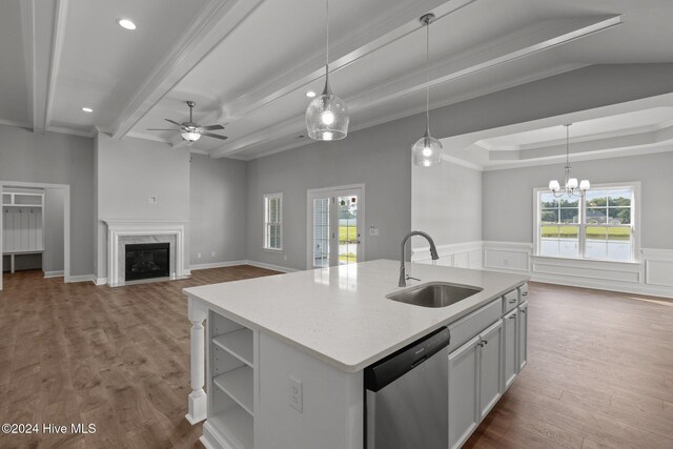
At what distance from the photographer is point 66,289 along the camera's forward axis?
226 inches

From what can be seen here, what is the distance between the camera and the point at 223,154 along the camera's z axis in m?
7.67

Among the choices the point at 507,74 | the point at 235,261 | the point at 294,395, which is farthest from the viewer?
the point at 235,261

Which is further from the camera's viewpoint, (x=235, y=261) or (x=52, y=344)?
(x=235, y=261)

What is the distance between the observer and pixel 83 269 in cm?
656

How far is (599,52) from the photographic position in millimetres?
2908

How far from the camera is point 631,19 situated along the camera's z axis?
2258 mm

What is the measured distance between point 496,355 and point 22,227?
10.2 m

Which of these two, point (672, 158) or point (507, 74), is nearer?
point (507, 74)

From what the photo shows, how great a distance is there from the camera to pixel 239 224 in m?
8.77

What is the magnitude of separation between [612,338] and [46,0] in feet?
20.9

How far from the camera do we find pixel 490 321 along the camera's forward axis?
1.93 m

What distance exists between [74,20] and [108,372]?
3255mm

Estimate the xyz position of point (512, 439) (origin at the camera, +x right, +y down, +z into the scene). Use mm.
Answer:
(1096, 1335, 1928)

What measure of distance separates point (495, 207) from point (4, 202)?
38.4 feet

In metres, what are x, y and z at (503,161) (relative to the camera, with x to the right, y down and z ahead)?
(3.65, -1.38, 6.78)

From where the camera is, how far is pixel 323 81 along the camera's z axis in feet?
13.2

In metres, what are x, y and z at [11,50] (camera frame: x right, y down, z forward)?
(-3.57, -1.90, 3.39)

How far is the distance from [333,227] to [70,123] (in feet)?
18.0

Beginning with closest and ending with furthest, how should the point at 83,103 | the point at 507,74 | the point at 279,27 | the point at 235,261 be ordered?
the point at 279,27
the point at 507,74
the point at 83,103
the point at 235,261

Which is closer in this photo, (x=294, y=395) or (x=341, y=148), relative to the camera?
(x=294, y=395)

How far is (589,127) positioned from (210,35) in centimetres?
593

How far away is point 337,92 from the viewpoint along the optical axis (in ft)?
14.5
